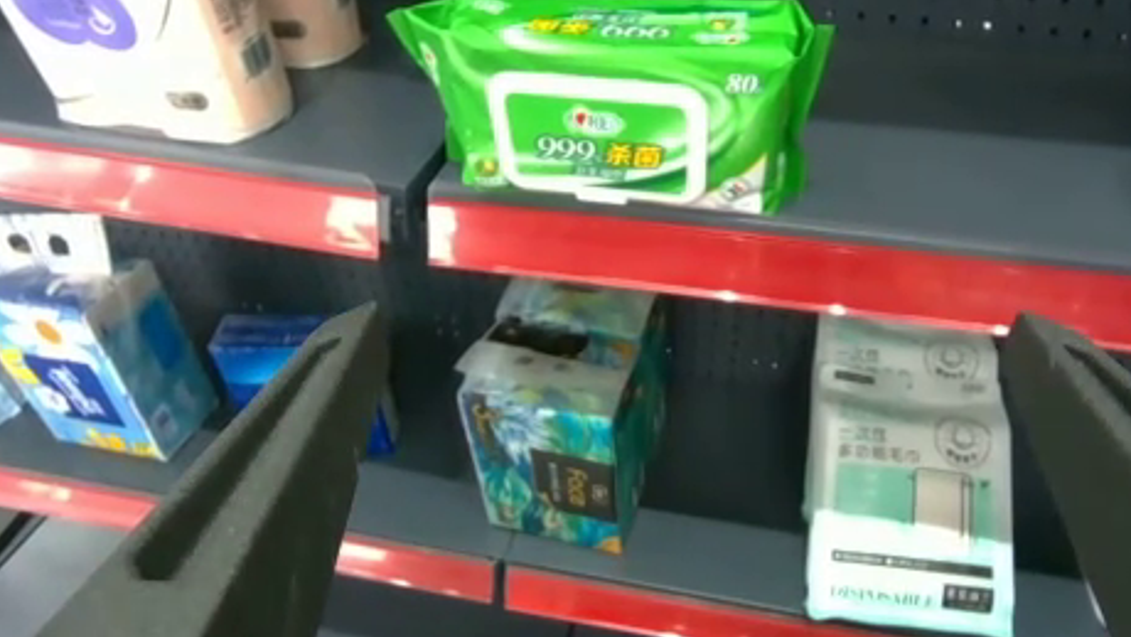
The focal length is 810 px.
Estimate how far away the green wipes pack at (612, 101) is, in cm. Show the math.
Actual size ≈ 19.4 cm
Opposite edges: (439, 97), (810, 106)
Size in pixels = √((810 - 439)² + (106 - 97)²) = 371 px
Depth = focal length × actual size / size in pixels = 810 × 19.4 / 371 = 42.4 cm
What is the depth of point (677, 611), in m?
0.69
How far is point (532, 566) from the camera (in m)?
0.72
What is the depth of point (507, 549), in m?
0.73
